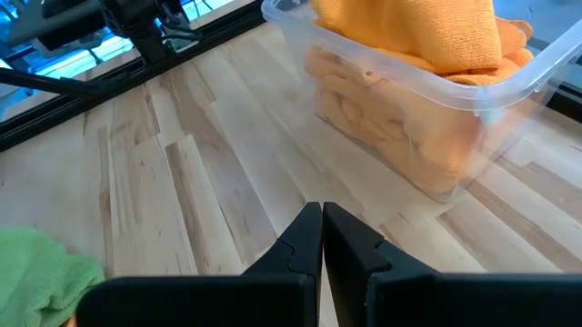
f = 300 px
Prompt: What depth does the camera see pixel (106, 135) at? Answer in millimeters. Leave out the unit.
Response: 490

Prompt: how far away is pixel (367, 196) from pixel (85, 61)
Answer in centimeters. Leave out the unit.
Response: 288.9

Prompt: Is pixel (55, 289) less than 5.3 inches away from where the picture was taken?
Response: Nope.

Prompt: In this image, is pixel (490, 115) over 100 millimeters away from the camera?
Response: Yep.

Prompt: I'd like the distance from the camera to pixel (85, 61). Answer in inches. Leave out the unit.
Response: 93.8

